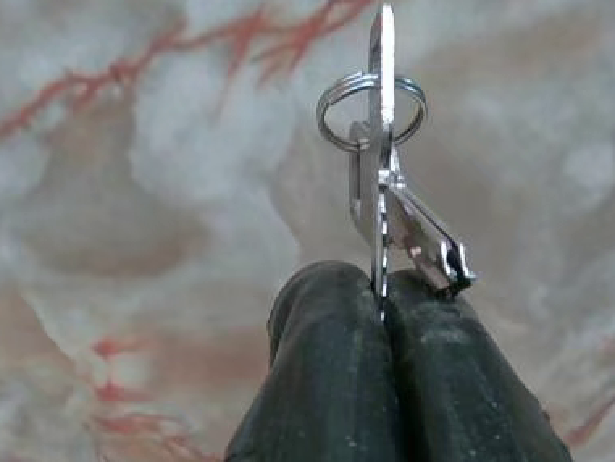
**Would you say the orange-veined marble board at pixel (57, 209) lies more than 50 centimetres from where the camera is?**
nope

**Tell me the depth offset from the spot at pixel (36, 239) to the spot at pixel (580, 312). I need it in centimetres. A rough figure will do. Don't use digits.**
five centimetres

**Checking: how far is the spot at pixel (265, 260) from my camera right now? I need it in centimetres. A rough figure will do. Don't use digits.**
twenty-five centimetres

**How far away from the viewer does the spot at pixel (146, 323) sit? I need it in centimetres. A rough figure will do. Don't use digits.**
twenty-five centimetres

**For this image, determine the depth of the spot at pixel (485, 215). I need it in centimetres. A rough figure will do. Don't use digits.**
twenty-six centimetres

**please estimate depth for the spot at pixel (384, 272)
I need it in centimetres. A rough figure will do. Don't use digits.**
nine centimetres

